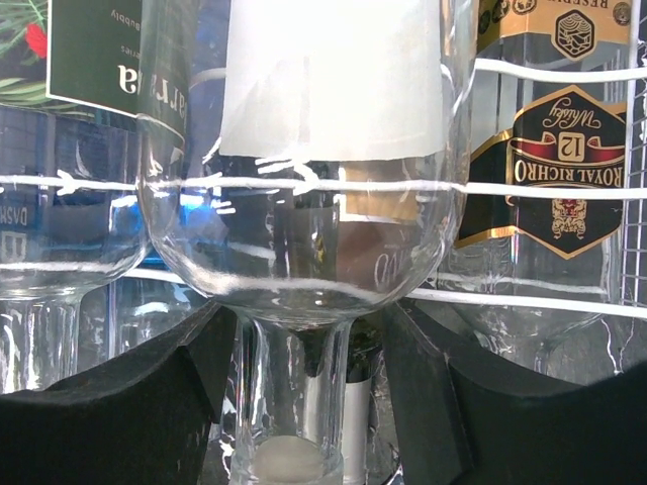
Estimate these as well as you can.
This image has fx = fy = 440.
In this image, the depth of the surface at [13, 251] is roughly 12.6 cm.
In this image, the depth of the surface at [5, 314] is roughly 13.3 cm.
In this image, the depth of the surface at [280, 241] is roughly 10.2 cm.
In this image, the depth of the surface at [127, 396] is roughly 6.4 cm.
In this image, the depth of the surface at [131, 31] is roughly 13.3 cm.
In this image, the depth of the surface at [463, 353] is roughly 9.2 cm.
